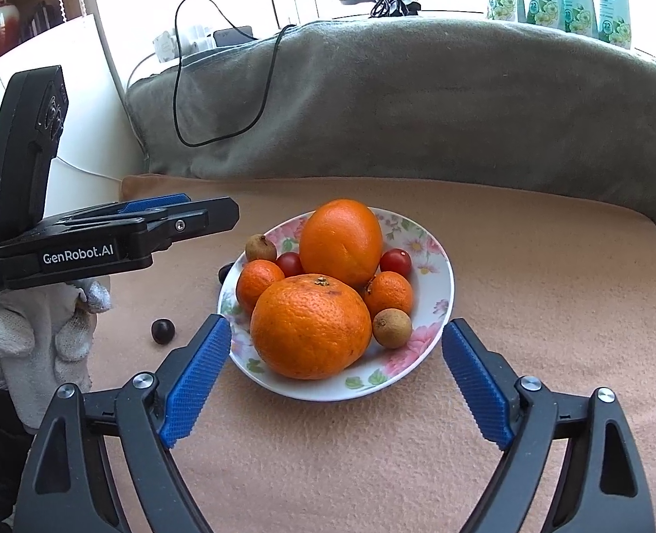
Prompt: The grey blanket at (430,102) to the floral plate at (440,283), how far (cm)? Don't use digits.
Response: seventeen centimetres

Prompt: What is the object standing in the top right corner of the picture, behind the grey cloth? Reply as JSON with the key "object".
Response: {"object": "a row of green and white packages"}

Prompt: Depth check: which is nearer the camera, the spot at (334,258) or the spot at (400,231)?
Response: the spot at (334,258)

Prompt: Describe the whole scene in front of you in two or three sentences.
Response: A white plate with a pink floral pattern sits on a peach-brown cloth, holding orange citrus fruits, small dark red fruits and small round brown fruits. Dark round fruits lie on the cloth by the plate, and a grey cloth with a black cable over it is behind. Another black gripper arm marked GenRobot.AI, with a grey-gloved hand by it, reaches in from the left.

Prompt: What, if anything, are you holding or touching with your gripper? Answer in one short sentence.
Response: My gripper is open and isn't holding anything.

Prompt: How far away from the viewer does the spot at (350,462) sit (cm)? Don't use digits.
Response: fifteen centimetres

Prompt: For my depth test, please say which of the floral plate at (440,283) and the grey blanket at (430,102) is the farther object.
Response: the grey blanket

